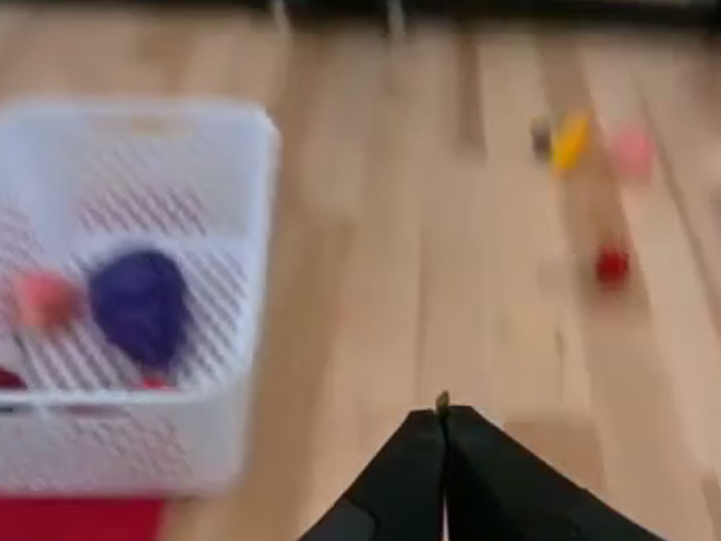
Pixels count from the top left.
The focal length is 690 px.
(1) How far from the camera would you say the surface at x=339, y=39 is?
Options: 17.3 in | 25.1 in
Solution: 25.1 in
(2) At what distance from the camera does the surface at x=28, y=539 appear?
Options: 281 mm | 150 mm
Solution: 281 mm
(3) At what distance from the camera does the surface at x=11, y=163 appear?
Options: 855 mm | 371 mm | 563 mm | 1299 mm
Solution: 371 mm
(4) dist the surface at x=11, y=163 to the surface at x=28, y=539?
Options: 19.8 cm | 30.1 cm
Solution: 19.8 cm
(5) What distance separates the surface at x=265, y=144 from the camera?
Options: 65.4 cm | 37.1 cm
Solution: 37.1 cm
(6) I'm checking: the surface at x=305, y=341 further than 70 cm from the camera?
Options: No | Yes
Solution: No
